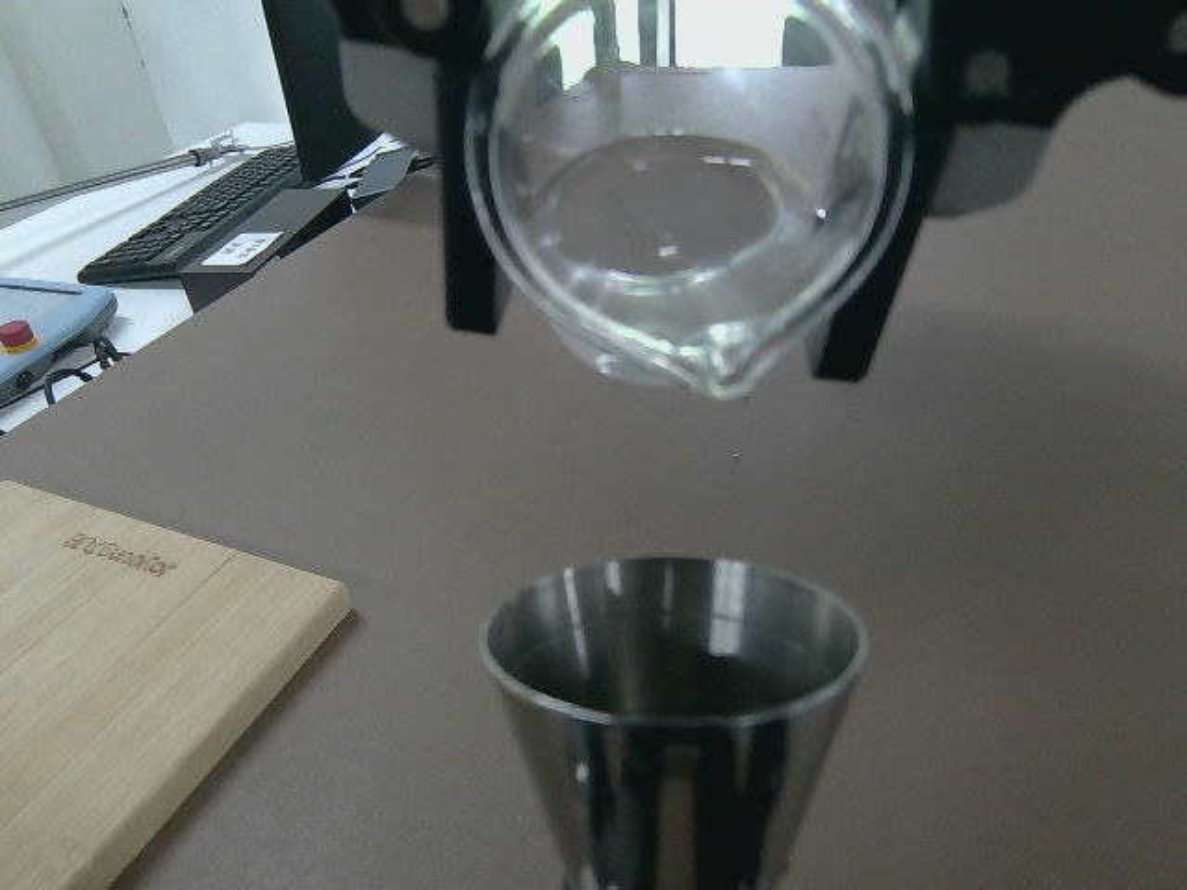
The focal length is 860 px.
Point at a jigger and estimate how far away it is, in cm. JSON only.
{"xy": [674, 686], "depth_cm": 13.6}
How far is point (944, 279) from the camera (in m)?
0.614
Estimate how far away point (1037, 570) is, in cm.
38.2
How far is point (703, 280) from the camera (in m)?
0.144
